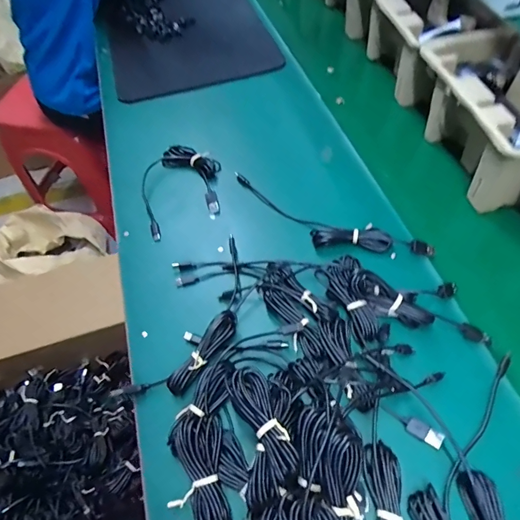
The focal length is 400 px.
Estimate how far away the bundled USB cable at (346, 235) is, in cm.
48.4
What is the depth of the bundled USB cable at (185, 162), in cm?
52.7
